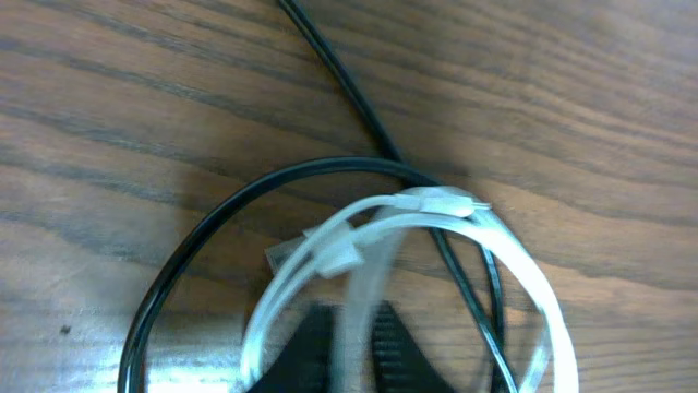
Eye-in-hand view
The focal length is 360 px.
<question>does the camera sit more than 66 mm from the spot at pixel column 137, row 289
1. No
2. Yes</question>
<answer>2. Yes</answer>
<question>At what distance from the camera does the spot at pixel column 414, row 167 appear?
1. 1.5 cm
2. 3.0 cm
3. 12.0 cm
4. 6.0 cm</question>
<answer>3. 12.0 cm</answer>
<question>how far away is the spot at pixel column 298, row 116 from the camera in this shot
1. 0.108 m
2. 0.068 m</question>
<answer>1. 0.108 m</answer>
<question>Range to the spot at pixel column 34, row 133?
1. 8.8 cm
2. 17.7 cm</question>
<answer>1. 8.8 cm</answer>
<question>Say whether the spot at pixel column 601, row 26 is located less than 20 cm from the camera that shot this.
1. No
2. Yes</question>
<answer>2. Yes</answer>
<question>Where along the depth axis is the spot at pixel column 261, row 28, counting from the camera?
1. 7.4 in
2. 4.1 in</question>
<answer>2. 4.1 in</answer>
